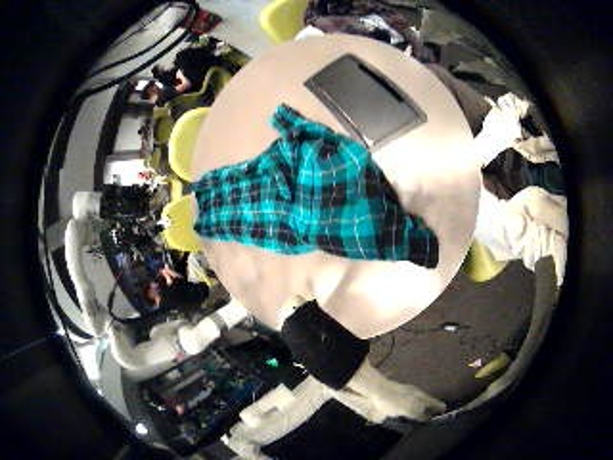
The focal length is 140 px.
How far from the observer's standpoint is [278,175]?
240 millimetres

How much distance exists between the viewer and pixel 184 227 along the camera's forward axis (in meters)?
0.935

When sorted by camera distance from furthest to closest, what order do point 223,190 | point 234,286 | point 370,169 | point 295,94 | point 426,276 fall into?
point 234,286 → point 223,190 → point 295,94 → point 426,276 → point 370,169

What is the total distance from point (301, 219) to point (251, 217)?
0.152 m

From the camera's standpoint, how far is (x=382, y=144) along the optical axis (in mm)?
195

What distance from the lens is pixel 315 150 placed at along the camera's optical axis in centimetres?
23.4

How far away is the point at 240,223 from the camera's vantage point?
0.364m

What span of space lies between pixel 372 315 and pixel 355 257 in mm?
168

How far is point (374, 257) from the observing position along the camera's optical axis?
16.9 centimetres

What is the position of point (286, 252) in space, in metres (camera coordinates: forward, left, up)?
(0.299, 0.032, -0.054)

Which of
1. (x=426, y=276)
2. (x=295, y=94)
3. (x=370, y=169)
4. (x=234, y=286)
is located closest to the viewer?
(x=370, y=169)

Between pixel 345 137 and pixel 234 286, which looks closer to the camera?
pixel 345 137

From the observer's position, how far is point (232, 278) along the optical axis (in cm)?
47.7

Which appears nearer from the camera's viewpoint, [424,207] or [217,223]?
[424,207]

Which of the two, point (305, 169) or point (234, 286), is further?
point (234, 286)

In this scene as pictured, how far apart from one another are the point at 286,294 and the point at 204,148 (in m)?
0.599

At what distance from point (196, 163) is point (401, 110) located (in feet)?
2.301

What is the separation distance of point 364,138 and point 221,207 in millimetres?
408

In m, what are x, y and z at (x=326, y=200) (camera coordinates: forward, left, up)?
(0.225, -0.040, 0.041)

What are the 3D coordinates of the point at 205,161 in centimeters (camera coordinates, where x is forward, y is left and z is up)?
(45.4, 36.0, 24.3)

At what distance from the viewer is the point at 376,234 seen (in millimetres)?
154

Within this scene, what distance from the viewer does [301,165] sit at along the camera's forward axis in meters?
0.256

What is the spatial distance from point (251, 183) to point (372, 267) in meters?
0.317
